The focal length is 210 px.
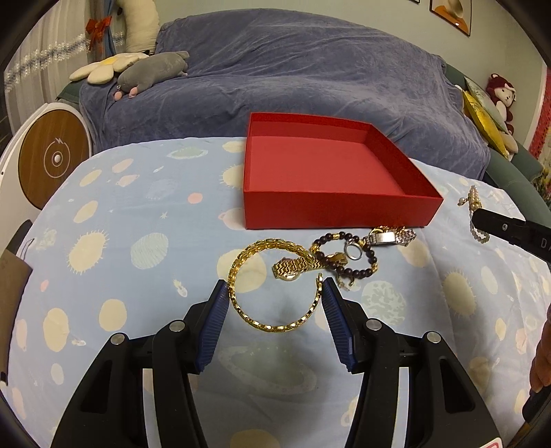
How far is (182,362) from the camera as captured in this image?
6.1 centimetres

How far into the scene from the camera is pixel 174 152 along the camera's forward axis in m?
0.33

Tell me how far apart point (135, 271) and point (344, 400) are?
21.9cm

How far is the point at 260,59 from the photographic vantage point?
0.87 meters

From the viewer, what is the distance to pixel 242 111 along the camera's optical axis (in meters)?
0.72

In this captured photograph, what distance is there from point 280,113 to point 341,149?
0.13 m

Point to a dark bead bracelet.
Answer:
[348, 255]

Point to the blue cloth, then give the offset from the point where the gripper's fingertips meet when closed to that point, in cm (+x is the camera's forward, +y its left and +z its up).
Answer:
(138, 214), offset (9.7, 17.4, 5.7)

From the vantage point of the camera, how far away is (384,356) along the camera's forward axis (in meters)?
0.06

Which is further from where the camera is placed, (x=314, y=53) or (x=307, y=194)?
(x=314, y=53)

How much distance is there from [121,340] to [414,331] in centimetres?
21.9

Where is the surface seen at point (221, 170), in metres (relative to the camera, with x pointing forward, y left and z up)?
(0.294, 0.079, 0.090)

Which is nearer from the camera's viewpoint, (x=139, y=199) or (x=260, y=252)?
(x=260, y=252)

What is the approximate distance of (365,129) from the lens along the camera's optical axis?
0.37 meters

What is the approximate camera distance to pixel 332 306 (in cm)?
10.0

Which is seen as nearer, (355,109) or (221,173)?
(221,173)

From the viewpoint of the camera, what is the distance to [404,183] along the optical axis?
28.6 cm

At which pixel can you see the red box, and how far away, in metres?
[341, 203], 0.206 metres

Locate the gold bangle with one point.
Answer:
[272, 286]

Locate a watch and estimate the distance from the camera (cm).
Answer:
(389, 238), 21.4 cm

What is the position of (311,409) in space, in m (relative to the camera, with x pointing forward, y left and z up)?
(0.114, -0.025, -0.129)

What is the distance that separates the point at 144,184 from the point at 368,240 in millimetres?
310
